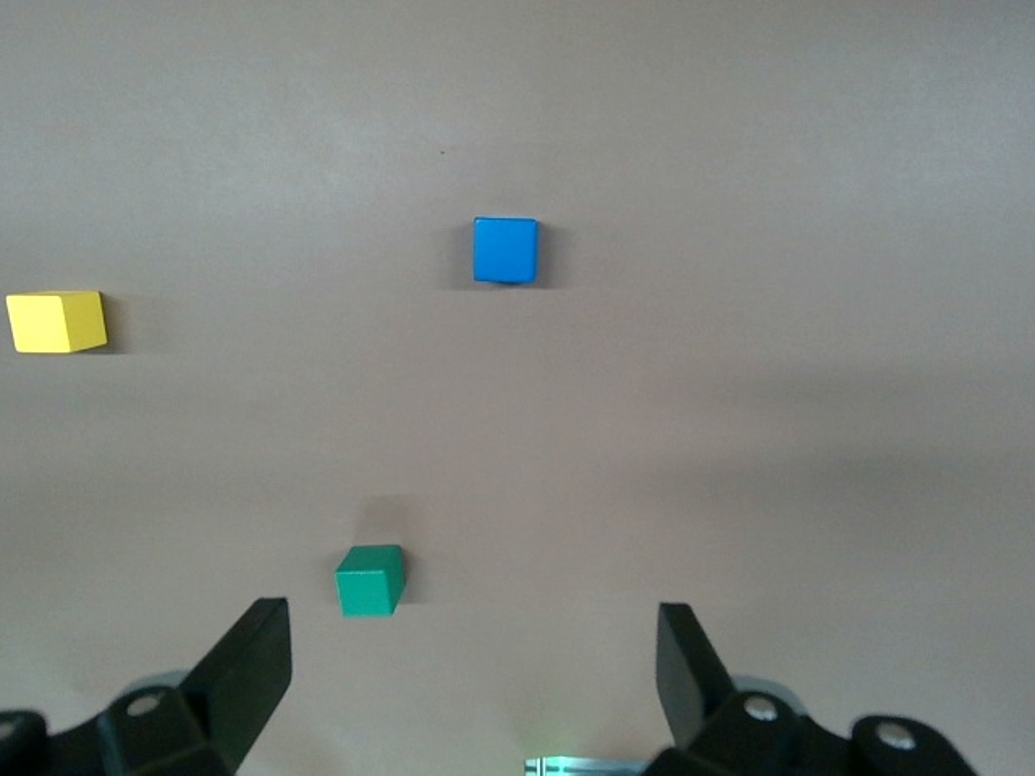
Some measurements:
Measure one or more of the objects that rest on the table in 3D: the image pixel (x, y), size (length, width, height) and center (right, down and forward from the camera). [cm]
- yellow cube: [47, 320], [5.2, 4.9, 5.4], [-40.4, -6.2, 55.8] cm
- green cube: [371, 577], [5.2, 5.0, 5.0], [-13.9, 18.4, 60.4] cm

